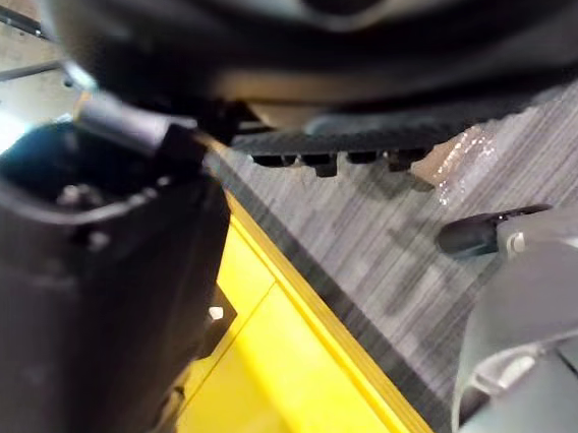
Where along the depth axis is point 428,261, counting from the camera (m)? 0.569 m.
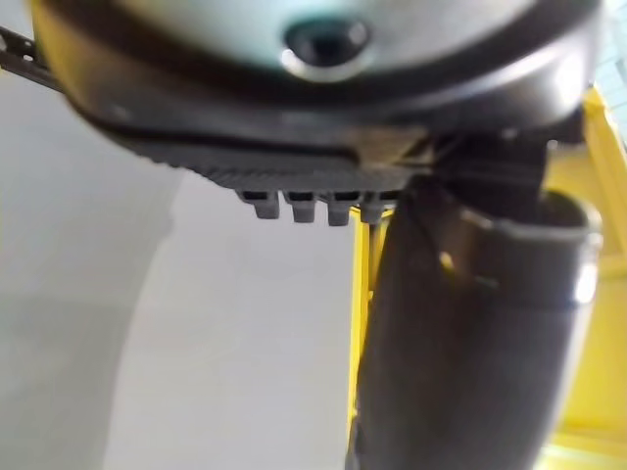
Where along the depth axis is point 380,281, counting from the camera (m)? 0.061 m.
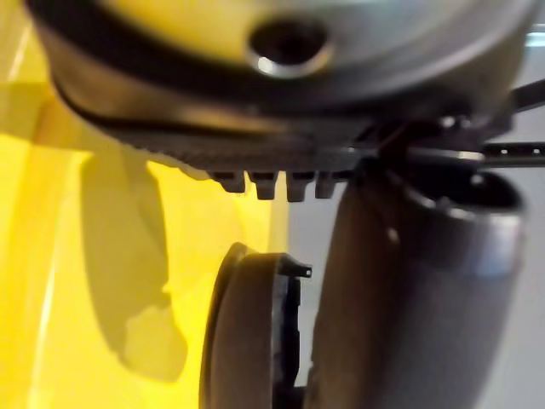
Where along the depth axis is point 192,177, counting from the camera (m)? 0.145 m.
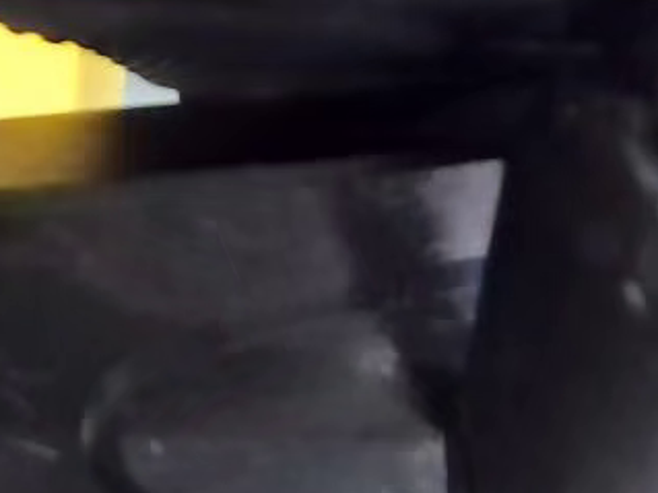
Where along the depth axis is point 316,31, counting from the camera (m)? 0.060 m.
